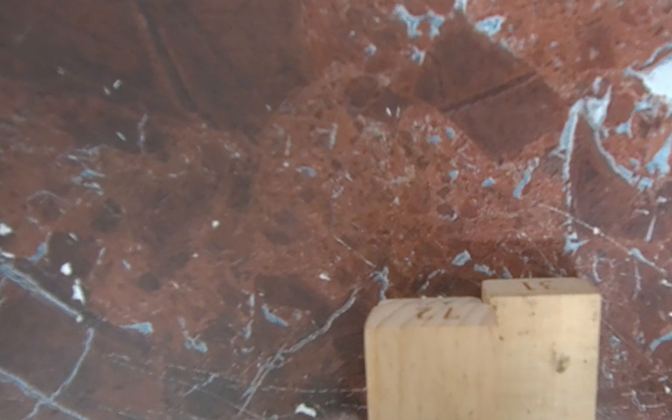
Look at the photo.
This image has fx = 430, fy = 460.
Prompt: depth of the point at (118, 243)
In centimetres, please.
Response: 11.8 cm

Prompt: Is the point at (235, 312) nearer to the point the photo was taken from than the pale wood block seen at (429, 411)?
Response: no

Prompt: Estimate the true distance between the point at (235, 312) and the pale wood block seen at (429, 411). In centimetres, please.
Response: 5.7 cm

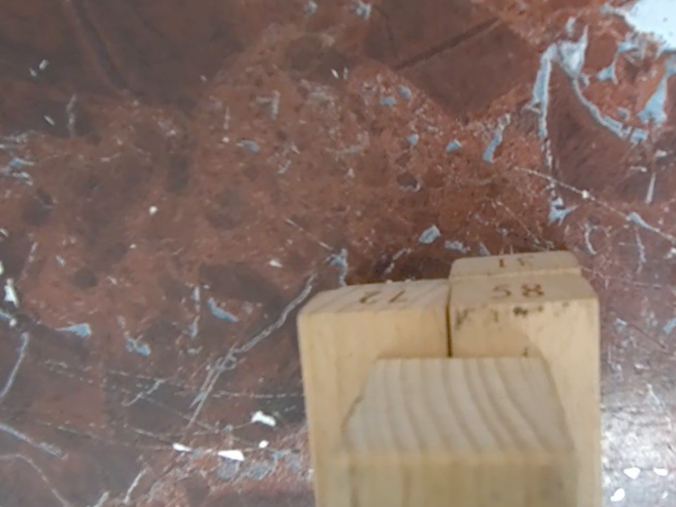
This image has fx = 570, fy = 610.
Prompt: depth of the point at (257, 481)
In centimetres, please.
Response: 14.2 cm

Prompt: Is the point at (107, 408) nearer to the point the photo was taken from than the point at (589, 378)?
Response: no

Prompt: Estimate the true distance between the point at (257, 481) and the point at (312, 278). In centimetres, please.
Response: 4.7 cm

